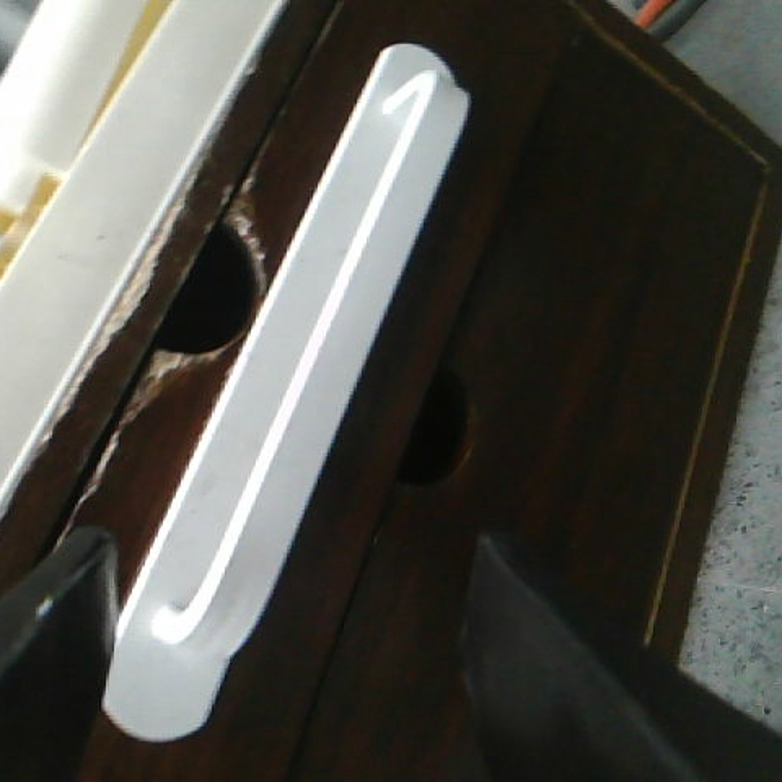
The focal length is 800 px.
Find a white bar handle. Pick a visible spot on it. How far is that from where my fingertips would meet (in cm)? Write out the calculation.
Where the fingertips would meet: pixel (289, 586), depth ≈ 11.6 cm
White bar handle: pixel (292, 373), depth ≈ 19.9 cm
Ahead = object depth - fingertip depth = 19.9 - 11.6 = 8.3 cm
Right of the fingertips ≈ 0.0 cm
Down from the fingertips ≈ -2.9 cm
Total distance = sqrt(ahead^2 + right^2 + down^2) = sqrt(8.3^2 + 0.0^2 + (-2.9)^2) = 8.8 cm
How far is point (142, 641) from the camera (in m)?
0.181
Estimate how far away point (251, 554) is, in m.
0.174
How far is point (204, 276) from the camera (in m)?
0.227
